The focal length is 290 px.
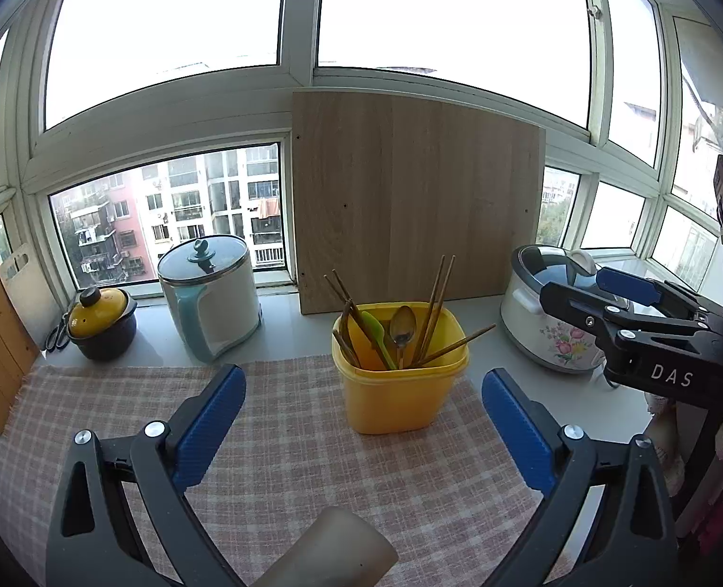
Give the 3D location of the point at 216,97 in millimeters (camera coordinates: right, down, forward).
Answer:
(-250, -337, 373)

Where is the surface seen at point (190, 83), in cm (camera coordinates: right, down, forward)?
(-30.3, -36.8, 34.8)

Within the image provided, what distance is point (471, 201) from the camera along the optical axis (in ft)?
1.766

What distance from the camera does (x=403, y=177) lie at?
492 millimetres

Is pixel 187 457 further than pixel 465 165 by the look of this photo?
No

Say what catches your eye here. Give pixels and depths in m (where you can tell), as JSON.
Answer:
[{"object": "tall light wooden board", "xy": [417, 201], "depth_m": 0.517}, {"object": "green plastic spoon", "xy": [377, 333], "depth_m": 0.353}, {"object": "beige rounded tube", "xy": [332, 561]}, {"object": "metal spoon", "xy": [402, 326], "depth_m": 0.367}, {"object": "pink-and-white checked cloth", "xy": [313, 461], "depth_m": 0.317}, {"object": "yellow lid", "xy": [99, 319]}]

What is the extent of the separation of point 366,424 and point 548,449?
0.986 feet

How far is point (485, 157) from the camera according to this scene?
503 mm

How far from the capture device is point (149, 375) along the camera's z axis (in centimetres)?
39.0

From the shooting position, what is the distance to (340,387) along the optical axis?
1.378 feet

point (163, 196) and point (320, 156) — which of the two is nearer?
point (320, 156)

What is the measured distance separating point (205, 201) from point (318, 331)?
36.7 centimetres

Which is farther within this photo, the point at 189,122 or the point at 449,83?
the point at 449,83

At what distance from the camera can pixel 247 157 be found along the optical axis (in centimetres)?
50.9

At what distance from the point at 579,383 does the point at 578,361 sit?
0.066 m

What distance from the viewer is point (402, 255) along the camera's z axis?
55.7cm

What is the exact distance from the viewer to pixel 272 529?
23.4cm

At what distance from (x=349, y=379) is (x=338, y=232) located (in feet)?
0.979
